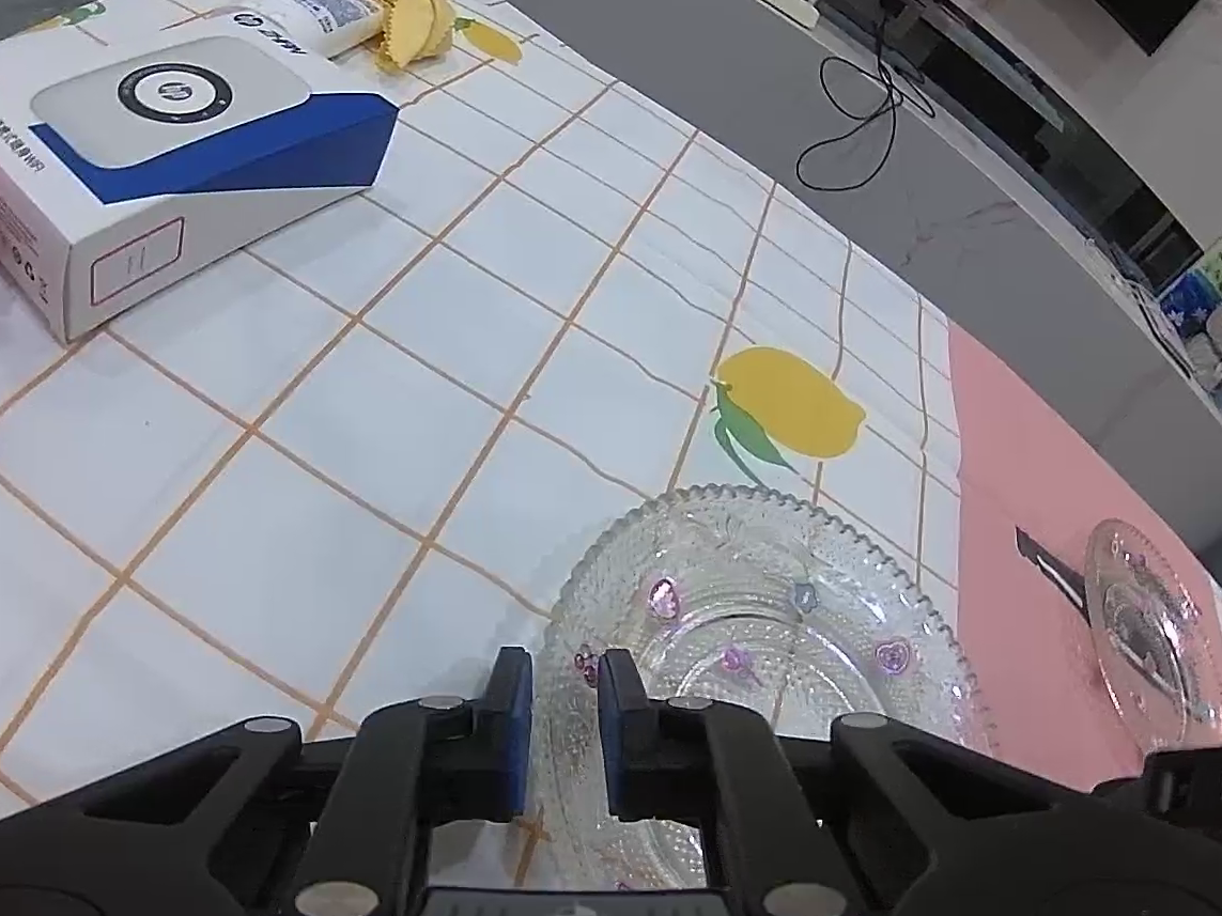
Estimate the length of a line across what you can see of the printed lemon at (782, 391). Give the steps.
Physical size ≈ 5.2 cm
Edges: (739, 352), (846, 450)
Size in pixels = √((846 − 739)² + (450 − 352)²) = 145 px
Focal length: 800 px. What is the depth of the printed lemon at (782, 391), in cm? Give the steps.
Distance from the camera = focal length × physical size / size in pixels = 800 × 5.2 / 145 = 28.7 cm
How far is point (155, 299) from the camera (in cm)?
17.9
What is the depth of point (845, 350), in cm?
31.6
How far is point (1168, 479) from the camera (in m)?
1.316
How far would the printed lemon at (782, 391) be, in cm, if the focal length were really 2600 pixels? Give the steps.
Distance from the camera = focal length × physical size / size in pixels = 2600 × 5.2 / 145 = 93.2 cm
